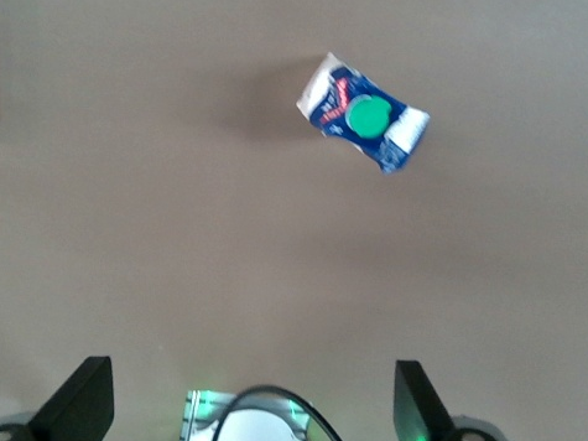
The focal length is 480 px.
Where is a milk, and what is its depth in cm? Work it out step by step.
Location: (364, 120)
Edge pixels: (347, 139), (379, 88)
Span in the image = √((379 - 347)² + (139 - 88)²) = 60 px
Actual span ≈ 5.0 cm
Distance = focal length · actual span / span in the image = 480 · 5.0 / 60 = 40.0 cm
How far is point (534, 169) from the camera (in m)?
0.634
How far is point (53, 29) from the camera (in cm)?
52.8
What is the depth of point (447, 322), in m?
0.706
